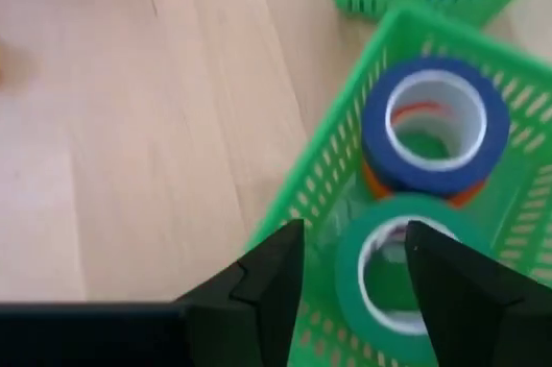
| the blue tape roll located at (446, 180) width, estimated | 2.3 in |
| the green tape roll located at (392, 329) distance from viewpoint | 4.9 in |
